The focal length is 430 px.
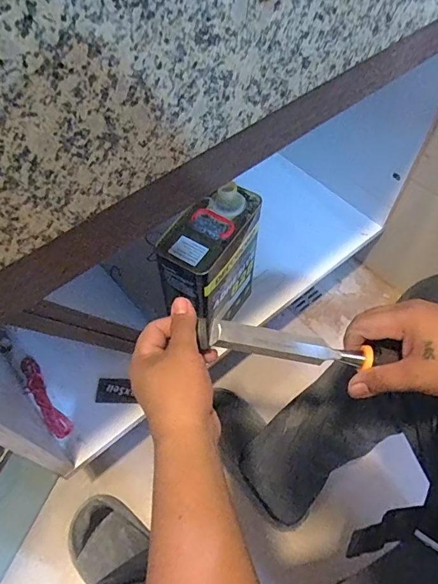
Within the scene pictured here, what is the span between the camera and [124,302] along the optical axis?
0.812 meters

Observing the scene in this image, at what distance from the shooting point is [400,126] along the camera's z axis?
0.775m

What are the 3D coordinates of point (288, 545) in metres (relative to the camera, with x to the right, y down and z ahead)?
(0.119, 0.437, 0.739)

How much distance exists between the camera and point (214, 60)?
275 millimetres

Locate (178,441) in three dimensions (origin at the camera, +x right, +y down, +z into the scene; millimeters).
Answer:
(-30, 112, 321)

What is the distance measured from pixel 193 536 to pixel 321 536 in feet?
1.891

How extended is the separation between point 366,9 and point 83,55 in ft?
0.827

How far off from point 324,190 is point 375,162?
15.9 centimetres

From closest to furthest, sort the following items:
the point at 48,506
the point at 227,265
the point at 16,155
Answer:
the point at 16,155
the point at 227,265
the point at 48,506

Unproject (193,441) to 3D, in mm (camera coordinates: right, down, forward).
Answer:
(-19, 113, 323)

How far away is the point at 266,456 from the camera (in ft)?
2.344

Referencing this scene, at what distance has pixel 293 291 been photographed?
878 millimetres

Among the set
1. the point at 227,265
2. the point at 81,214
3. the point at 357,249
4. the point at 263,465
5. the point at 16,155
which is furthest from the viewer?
the point at 357,249

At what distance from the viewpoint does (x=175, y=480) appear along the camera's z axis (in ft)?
0.991

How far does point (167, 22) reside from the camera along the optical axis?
235 mm

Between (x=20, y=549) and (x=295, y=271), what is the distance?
733mm

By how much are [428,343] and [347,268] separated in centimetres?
75.2

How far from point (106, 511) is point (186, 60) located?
0.743 m

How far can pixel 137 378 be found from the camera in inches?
14.18

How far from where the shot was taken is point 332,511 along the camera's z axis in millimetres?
771

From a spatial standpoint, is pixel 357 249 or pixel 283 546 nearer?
pixel 283 546

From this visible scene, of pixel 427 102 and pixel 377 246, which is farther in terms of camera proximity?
pixel 377 246

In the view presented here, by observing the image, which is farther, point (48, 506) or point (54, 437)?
point (48, 506)
